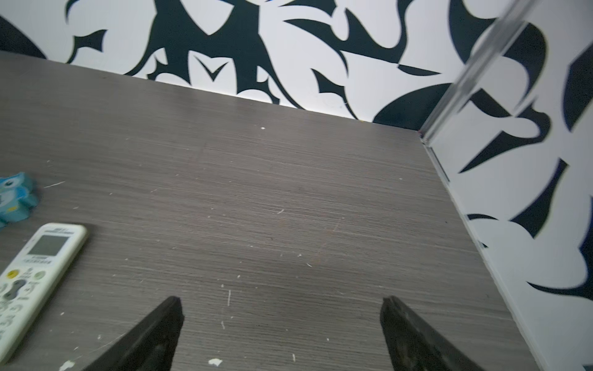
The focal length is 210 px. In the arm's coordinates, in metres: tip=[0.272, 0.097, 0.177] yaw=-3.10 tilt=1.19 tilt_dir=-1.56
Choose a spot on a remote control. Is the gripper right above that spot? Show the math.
Remote control: pixel (46, 248)
Going straight down, the gripper lands at: (268, 351)
Gap right in the image ≈ -0.261 m
Gap up in the image ≈ 0.088 m
Image right, in the arm's axes = (cos(yaw), sin(yaw)) = (cos(-3.10), sin(-3.10)) = (-0.999, -0.042)
Image up, in the arm's axes = (-sin(yaw), cos(yaw)) = (0.042, -0.999)
Move = gap right × image right + gap up × image up = -0.261 × (-0.999, -0.042) + 0.088 × (0.042, -0.999) = (0.264, -0.077) m
New position = tip + move = (0.272, 0.097) + (0.264, -0.077) = (0.536, 0.020) m
Distance to move = √(0.264² + (-0.077)²) = 0.275 m
Lined up (within 0.02 m)? 0.275 ≥ 0.02, so no
